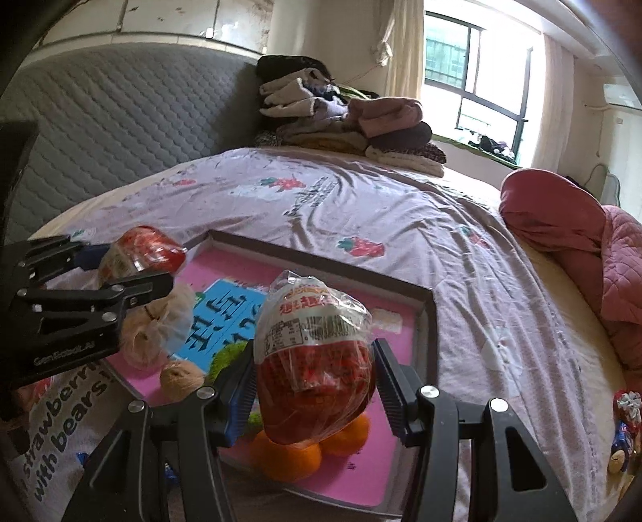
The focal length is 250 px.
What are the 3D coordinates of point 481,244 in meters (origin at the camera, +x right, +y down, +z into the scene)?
(0.332, -0.074, 0.421)

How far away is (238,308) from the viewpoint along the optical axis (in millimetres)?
242

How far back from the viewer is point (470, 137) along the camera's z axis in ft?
6.99

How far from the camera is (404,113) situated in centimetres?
86.8

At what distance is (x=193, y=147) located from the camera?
81.9cm

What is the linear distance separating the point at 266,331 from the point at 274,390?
0.94 inches

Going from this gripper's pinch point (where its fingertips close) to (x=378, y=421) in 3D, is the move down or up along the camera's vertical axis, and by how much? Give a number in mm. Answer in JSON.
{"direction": "down", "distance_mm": 67}

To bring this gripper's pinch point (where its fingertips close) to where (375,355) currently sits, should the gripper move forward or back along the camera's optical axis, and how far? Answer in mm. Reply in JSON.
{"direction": "back", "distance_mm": 30}

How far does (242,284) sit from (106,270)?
0.546 feet

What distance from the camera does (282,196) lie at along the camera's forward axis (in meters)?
0.49

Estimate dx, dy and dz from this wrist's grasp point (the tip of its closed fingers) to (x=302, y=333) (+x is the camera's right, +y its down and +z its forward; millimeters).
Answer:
(-7, -17, -41)

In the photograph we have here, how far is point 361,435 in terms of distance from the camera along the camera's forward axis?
4.99 inches

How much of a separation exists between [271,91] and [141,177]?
86.0 cm

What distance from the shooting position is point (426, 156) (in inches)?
38.27

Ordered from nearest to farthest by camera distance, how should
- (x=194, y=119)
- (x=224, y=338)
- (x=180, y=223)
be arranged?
1. (x=224, y=338)
2. (x=180, y=223)
3. (x=194, y=119)

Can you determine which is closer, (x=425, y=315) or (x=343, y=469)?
(x=343, y=469)

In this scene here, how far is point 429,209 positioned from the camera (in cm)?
51.7

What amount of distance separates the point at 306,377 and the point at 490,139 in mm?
3324

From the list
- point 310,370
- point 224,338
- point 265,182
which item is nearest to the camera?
point 310,370

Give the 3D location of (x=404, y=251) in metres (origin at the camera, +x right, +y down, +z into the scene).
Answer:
(0.134, -0.046, 0.369)

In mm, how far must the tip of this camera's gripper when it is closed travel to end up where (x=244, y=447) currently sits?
91

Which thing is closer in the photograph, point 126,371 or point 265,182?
point 126,371

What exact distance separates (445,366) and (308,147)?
3.877ft

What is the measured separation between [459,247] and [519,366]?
26.0cm

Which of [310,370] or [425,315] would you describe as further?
[425,315]

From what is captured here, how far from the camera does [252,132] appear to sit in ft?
3.66

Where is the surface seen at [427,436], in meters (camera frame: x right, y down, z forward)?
(0.031, 0.044, 0.055)
